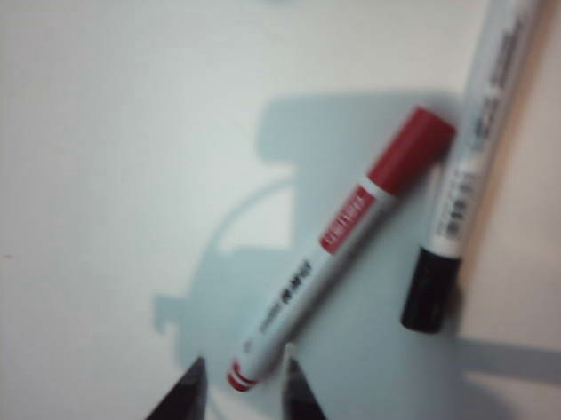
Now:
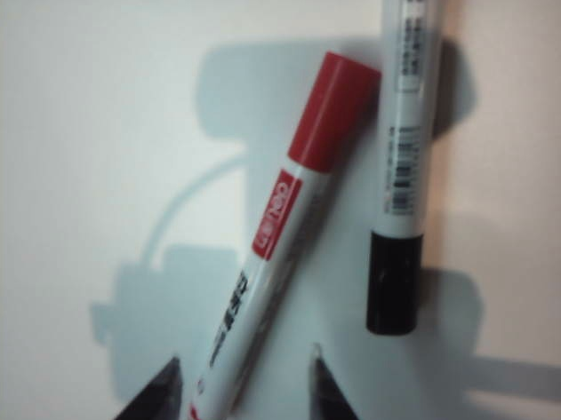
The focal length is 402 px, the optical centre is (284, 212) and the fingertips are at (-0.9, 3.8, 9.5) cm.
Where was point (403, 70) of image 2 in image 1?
[476, 132]
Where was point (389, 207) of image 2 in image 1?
[441, 230]
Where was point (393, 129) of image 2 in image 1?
[458, 173]
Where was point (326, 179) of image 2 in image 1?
[393, 201]
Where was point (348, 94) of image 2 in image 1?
[428, 141]
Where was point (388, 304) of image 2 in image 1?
[424, 306]
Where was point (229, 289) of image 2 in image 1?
[287, 274]
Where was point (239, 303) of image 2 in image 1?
[299, 284]
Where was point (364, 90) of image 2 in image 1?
[441, 140]
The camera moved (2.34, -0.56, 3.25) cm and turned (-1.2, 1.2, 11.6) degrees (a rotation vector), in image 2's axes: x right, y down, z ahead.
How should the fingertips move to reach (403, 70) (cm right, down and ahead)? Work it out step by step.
Match in image 1: (476, 132)
Lens distortion: small
Corrected for the turn = (476, 132) rotated by (1.2, -1.2, -11.6) degrees = (446, 88)
Shift in x = 446 − 403 = 43 px
Pixels from centre = 446 − 284 = 162 px
Depth = (focal length × move right − pixels from centre × move ahead) ÷ shift = (402 × 2.34 − 162 × 3.25) ÷ 43 = (940.68 − 526.5) ÷ 43 = 414.18 ÷ 43 = 9.6 cm
Right of the camera = (x − centre x) × depth ÷ focal length = (403 − 284) × 9.6 ÷ 402 = 2.8 cm
Down from the camera = (y − centre y) × depth ÷ focal length = (70 − 212) × 9.6 ÷ 402 = -3.4 cm
Offset = (right, down, depth) − fingertips = (2.8, -3.4, 9.6) − (-0.9, 3.8, 9.5) = (3.7, -7.2, 0.1) cm
Between the fingers? no
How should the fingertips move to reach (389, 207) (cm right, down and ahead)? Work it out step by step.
Match in image 1: (441, 230)
Lens distortion: small
Corrected for the turn = (441, 230) rotated by (1.2, -1.2, -11.6) degrees = (431, 191)
Shift in x = 431 − 389 = 42 px
Pixels from centre = 431 − 284 = 147 px
Depth = (focal length × move right − pixels from centre × move ahead) ÷ shift = (402 × 2.34 − 147 × 3.25) ÷ 42 = (940.68 − 477.75) ÷ 42 = 462.93 ÷ 42 = 11.0 cm
Right of the camera = (x − centre x) × depth ÷ focal length = (389 − 284) × 11.0 ÷ 402 = 2.9 cm
Down from the camera = (y − centre y) × depth ÷ focal length = (207 − 212) × 11.0 ÷ 402 = -0.1 cm
Offset = (right, down, depth) − fingertips = (2.9, -0.1, 11.0) − (-0.9, 3.8, 9.5) = (3.8, -3.9, 1.5) cm
Between the fingers? no
